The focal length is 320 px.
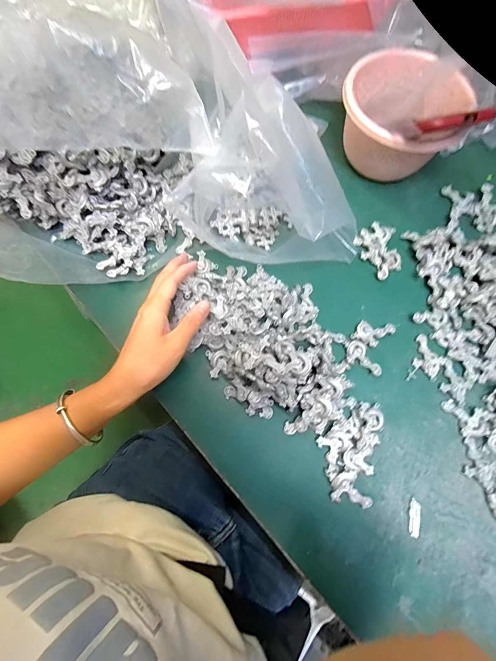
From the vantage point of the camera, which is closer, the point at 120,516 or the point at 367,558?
the point at 367,558

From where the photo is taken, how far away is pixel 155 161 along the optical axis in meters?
0.385

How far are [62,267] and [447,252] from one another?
17.51 inches

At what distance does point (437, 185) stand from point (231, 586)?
1.864ft

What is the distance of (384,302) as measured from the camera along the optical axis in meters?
0.384

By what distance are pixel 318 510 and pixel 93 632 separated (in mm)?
200

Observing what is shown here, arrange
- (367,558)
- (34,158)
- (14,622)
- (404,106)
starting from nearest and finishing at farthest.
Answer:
1. (14,622)
2. (367,558)
3. (34,158)
4. (404,106)

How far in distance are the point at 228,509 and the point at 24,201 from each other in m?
0.432

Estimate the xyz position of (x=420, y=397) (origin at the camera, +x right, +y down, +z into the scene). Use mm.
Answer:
(188, 73, 347)

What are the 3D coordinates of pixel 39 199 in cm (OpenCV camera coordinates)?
(-23.0, -14.4, 35.3)

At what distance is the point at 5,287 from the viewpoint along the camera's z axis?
3.684 ft

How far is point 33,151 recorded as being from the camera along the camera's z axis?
1.050 ft

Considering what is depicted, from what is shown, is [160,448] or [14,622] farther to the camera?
[160,448]

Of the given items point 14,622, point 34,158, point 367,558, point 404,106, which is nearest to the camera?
point 14,622

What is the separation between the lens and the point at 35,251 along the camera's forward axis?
1.126 ft

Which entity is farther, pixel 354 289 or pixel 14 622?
pixel 354 289

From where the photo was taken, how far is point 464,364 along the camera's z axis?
357 mm

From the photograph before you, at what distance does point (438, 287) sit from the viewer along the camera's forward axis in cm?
37.7

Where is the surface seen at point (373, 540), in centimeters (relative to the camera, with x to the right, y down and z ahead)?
(11.9, 19.8, 30.3)

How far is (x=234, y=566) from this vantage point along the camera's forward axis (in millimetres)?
376

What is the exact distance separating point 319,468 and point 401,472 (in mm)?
85

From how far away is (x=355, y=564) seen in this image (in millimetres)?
294

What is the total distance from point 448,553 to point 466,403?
5.74 inches
